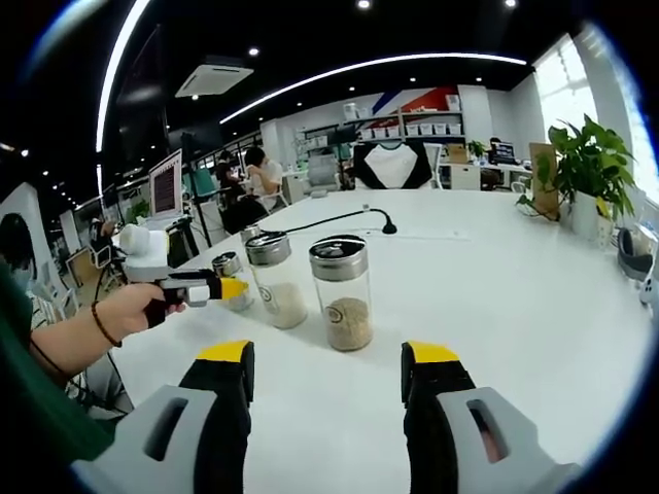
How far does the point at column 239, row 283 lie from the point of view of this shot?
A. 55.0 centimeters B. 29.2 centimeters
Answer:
B. 29.2 centimeters
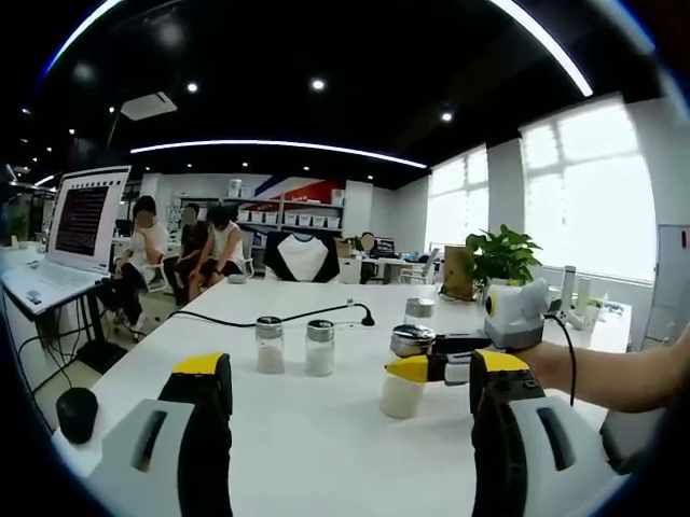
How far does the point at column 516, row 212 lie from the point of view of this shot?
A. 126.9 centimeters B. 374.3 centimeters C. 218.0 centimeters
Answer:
C. 218.0 centimeters
